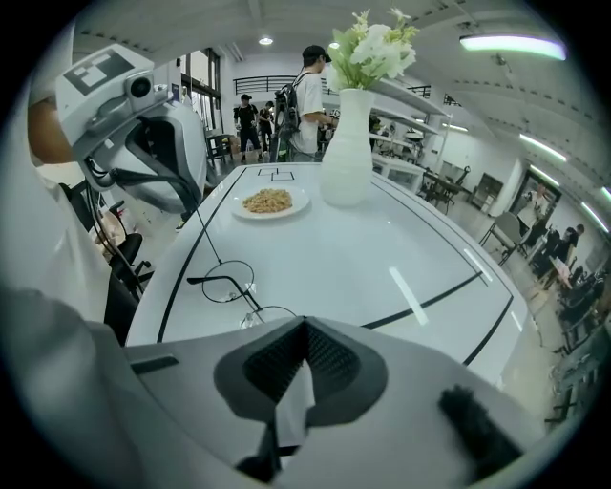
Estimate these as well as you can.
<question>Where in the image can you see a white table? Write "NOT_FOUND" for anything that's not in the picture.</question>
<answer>(382, 249)</answer>
